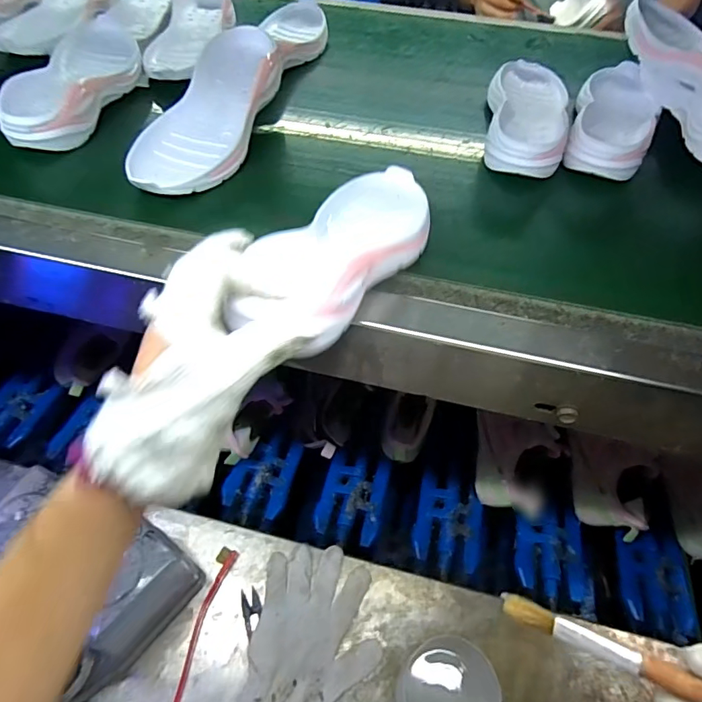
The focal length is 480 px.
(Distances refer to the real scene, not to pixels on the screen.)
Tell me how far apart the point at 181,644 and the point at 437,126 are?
2.214ft

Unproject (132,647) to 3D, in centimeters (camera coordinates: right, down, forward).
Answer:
(-24.5, 33.1, 53.1)

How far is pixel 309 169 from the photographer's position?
484 millimetres

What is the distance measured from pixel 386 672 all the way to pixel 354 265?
18.88 inches

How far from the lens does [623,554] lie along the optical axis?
659 mm

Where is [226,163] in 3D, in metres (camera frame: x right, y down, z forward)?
(-0.121, -0.183, 0.463)

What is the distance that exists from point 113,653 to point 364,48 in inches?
32.85

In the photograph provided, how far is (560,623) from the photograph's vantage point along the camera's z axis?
24.9cm

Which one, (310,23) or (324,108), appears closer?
(324,108)

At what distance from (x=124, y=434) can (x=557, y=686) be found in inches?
22.61

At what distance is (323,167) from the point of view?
1.599ft

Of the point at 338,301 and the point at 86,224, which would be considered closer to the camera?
the point at 338,301

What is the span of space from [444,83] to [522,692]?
76.0 centimetres

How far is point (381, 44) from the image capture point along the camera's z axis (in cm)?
69.8

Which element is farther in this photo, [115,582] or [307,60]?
[307,60]

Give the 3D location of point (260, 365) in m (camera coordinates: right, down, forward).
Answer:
(-0.047, 0.007, 0.245)

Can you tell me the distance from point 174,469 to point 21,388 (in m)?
0.747

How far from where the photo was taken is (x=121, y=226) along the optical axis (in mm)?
416

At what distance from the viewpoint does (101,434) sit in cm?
23.1

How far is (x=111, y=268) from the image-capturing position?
37.6 cm

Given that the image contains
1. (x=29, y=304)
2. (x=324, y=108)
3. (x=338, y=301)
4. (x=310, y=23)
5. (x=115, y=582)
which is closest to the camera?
(x=338, y=301)

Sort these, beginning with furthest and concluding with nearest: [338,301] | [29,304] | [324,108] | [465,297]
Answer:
[324,108]
[29,304]
[465,297]
[338,301]

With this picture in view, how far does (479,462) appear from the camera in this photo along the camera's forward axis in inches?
28.44
